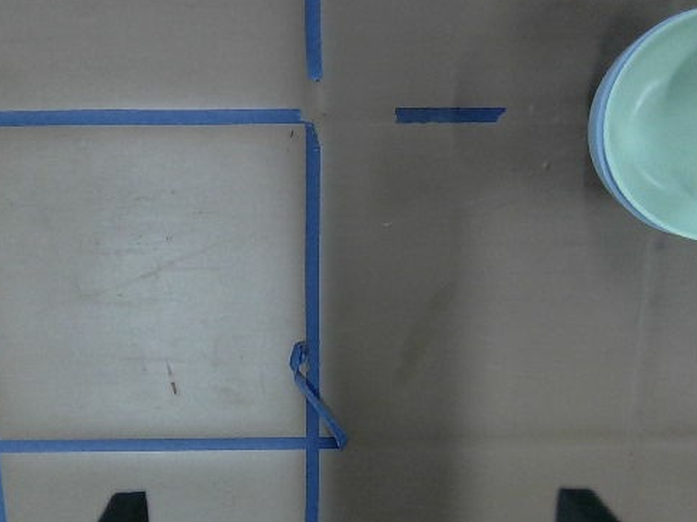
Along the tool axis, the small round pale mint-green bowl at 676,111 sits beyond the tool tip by 11.6 in.
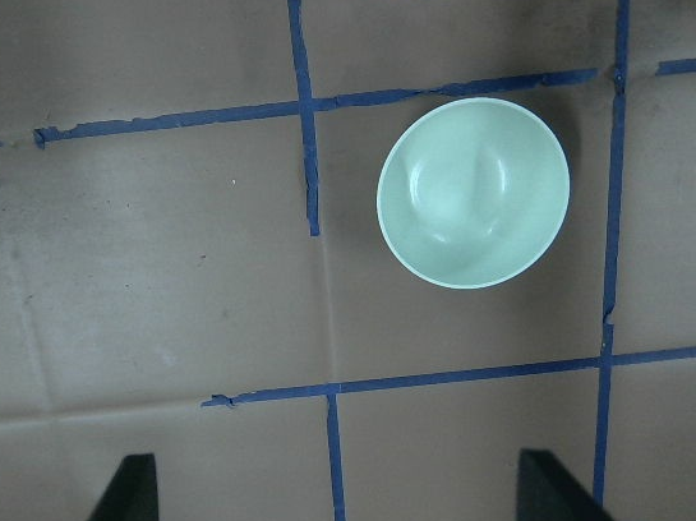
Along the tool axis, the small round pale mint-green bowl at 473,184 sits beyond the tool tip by 12.0 in.
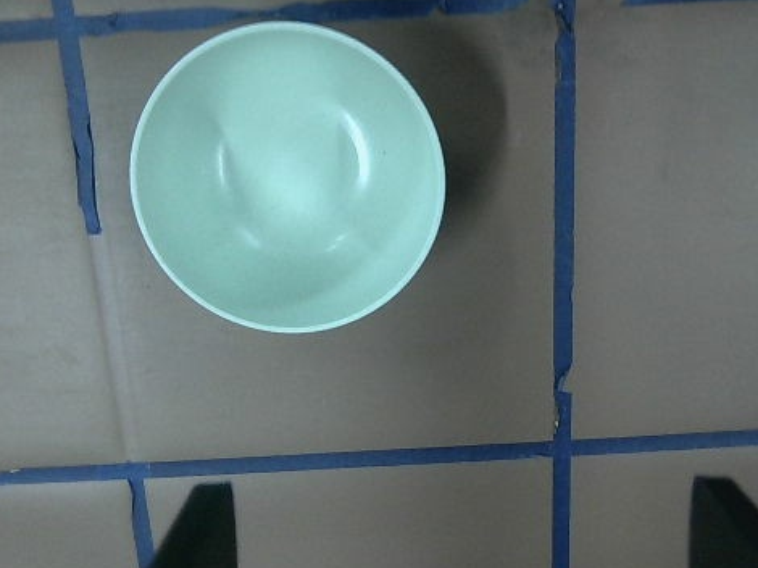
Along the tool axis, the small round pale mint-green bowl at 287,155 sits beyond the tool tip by 8.4 in.
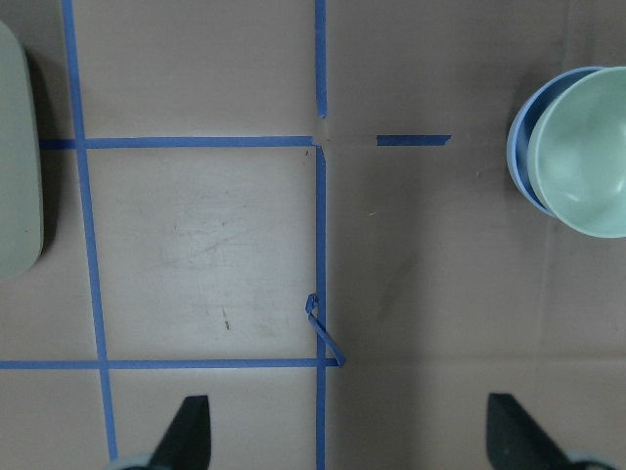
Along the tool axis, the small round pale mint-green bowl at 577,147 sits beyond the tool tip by 11.7 in.
